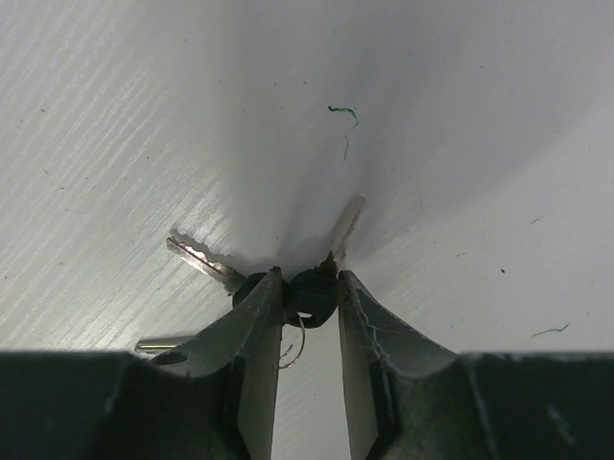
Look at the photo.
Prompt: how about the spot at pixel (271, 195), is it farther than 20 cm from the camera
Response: no

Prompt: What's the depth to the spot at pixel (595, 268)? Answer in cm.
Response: roughly 17.0 cm

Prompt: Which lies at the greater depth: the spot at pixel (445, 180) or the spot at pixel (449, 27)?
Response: the spot at pixel (445, 180)

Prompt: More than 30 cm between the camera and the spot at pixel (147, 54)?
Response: no

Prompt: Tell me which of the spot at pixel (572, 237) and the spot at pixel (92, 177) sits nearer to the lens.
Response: the spot at pixel (92, 177)

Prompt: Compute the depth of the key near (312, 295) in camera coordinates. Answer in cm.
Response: roughly 15.4 cm

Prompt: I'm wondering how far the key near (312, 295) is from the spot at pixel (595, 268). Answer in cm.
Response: roughly 12.0 cm

